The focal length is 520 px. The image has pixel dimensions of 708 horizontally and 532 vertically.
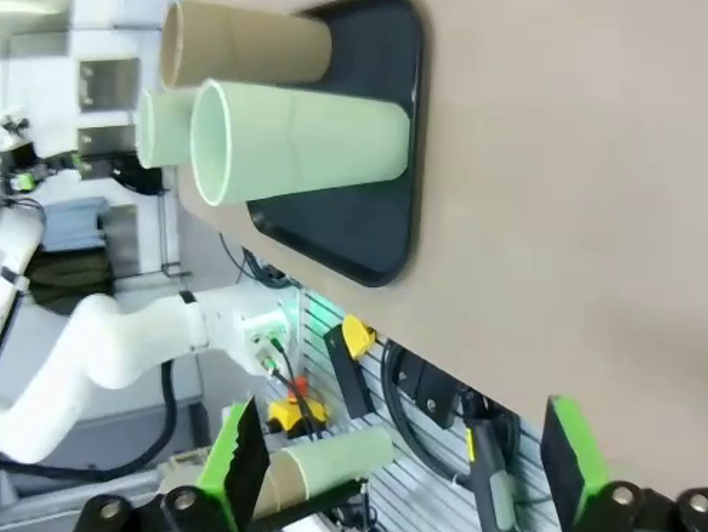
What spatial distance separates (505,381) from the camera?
358mm

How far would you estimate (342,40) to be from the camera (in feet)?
1.54

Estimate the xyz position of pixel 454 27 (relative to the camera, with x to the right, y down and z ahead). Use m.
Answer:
(0.072, -0.178, 0.353)

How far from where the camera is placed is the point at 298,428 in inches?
35.36

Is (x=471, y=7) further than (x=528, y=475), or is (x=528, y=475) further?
(x=528, y=475)

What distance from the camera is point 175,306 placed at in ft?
2.91

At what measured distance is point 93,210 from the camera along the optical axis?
3.71 m

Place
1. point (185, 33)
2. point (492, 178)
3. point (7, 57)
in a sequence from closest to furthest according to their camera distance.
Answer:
1. point (492, 178)
2. point (185, 33)
3. point (7, 57)

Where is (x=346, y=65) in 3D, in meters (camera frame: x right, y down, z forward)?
(-0.009, -0.191, 0.471)

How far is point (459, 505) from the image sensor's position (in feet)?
2.08

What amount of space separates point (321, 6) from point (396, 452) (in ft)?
2.03

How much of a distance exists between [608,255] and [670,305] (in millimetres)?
48

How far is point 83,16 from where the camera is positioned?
10.696ft

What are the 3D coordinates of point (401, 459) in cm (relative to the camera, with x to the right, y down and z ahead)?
(6.8, 29.4, 74.7)

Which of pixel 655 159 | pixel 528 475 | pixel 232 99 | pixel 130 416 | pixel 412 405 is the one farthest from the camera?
pixel 130 416

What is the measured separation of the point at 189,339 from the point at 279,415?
0.21m

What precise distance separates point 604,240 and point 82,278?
157.30 inches

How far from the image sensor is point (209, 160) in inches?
15.05

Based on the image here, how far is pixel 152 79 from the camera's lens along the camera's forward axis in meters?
3.73

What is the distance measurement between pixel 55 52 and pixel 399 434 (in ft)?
12.78

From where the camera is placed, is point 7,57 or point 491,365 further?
point 7,57

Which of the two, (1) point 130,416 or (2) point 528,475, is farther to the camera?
(1) point 130,416

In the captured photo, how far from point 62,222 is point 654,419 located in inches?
161.69
